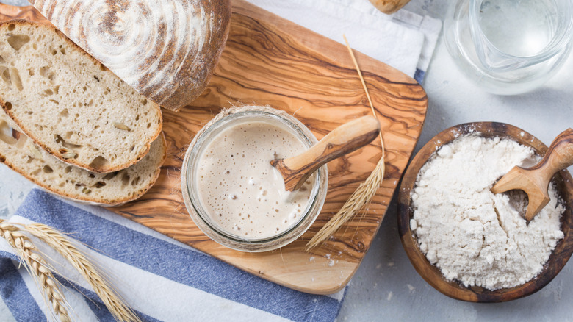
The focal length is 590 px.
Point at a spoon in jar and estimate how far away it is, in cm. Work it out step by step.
Position in the image: (327, 151)
Opposite edges: (283, 176), (377, 120)
Span in the image = sqrt((377 - 283)**2 + (176 - 120)**2) = 109 px
Physical span ~ 6.4 cm
Distance = focal length * physical span / span in the image = 590 * 6.4 / 109 = 34.6 cm
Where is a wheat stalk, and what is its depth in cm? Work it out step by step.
Position in the image: (362, 188)
Opposite edges: (319, 244), (344, 35)
Span in the image = sqrt((344 - 319)**2 + (244 - 35)**2) = 210 px
Physical span ~ 15.1 cm
Distance = focal length * physical span / span in the image = 590 * 15.1 / 210 = 42.4 cm
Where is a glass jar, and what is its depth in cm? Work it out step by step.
Position in the image: (197, 202)
Opposite edges: (225, 111), (271, 249)
Span in the image = sqrt((271 - 225)**2 + (249 - 111)**2) = 145 px
Physical span ~ 9.9 cm
Distance = focal length * physical span / span in the image = 590 * 9.9 / 145 = 40.3 cm
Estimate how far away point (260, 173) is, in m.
0.410
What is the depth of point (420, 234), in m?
0.432
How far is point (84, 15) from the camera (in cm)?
40.6
